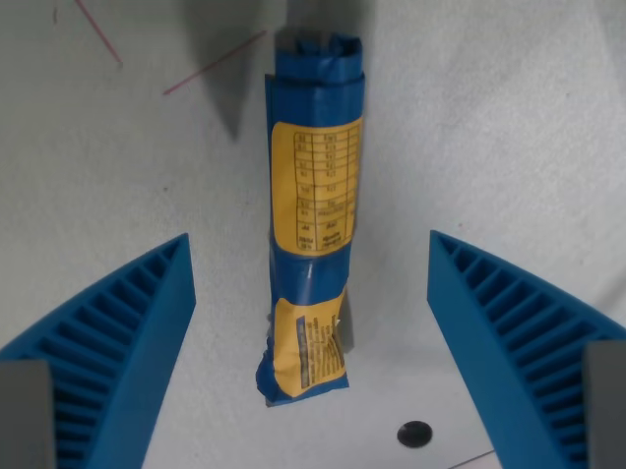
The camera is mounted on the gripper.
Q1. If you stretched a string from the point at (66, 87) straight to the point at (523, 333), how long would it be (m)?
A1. They're about 0.188 metres apart.

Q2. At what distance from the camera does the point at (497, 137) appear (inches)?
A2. Its depth is about 9.4 inches.

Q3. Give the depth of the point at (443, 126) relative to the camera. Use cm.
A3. About 23.6 centimetres.

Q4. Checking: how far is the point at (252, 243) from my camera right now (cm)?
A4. Roughly 25.6 centimetres.

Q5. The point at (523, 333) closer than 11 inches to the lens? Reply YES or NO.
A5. YES.

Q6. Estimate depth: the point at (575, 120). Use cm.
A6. I'd estimate 23.6 centimetres.

